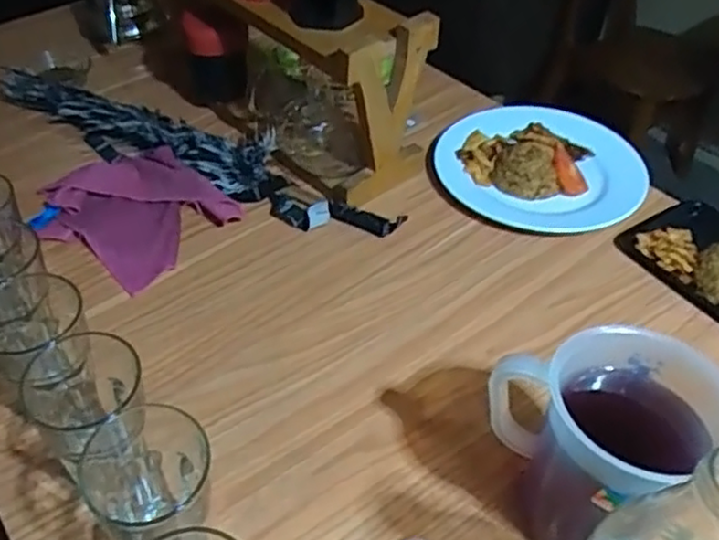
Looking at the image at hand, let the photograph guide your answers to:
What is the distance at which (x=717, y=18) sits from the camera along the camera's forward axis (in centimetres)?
230.2

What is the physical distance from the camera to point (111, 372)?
0.56 m

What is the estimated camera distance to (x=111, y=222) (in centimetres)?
80.2

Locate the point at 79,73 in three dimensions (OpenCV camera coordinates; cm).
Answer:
(-43.6, -30.5, 102.0)

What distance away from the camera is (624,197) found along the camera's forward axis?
852 mm

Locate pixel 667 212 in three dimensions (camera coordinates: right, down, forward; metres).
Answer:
(0.369, -0.070, 0.857)

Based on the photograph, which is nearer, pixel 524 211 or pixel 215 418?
pixel 215 418

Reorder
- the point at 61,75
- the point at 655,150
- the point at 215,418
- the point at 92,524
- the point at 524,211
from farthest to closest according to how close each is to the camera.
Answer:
1. the point at 655,150
2. the point at 61,75
3. the point at 524,211
4. the point at 215,418
5. the point at 92,524

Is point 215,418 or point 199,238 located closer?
point 215,418

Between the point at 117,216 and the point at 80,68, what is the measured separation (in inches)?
15.11

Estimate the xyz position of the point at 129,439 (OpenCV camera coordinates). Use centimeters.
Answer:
(-17.9, 13.2, 52.1)

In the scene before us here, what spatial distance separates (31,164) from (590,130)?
781 mm

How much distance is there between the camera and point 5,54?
3.655 feet

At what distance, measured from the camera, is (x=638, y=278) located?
77.9 cm

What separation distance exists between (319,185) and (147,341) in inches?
11.62

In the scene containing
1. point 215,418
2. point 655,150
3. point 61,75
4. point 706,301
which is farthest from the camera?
point 655,150

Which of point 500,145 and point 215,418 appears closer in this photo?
point 215,418

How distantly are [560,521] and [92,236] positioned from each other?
22.61 inches

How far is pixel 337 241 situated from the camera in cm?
80.1

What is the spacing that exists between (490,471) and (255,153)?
472 mm

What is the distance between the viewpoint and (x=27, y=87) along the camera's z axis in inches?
37.77

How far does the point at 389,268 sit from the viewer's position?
2.549ft

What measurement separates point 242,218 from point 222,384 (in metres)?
0.24
